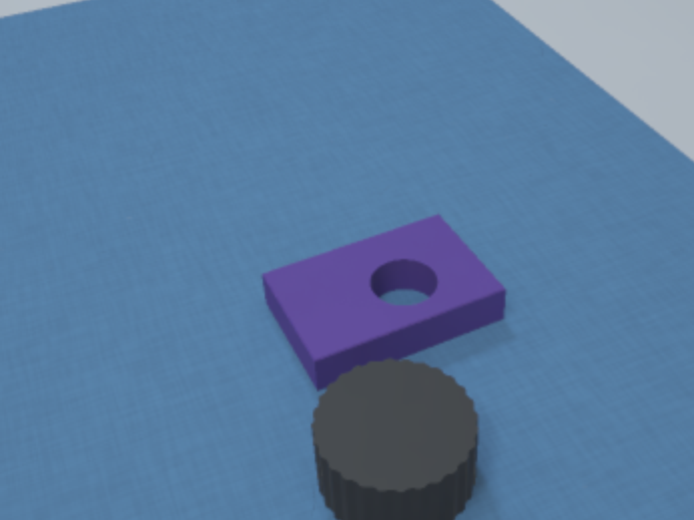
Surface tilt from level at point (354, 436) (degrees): 0
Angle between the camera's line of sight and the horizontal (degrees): 41
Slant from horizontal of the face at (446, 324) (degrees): 89
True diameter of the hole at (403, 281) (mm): 24
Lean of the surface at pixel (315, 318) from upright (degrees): 90
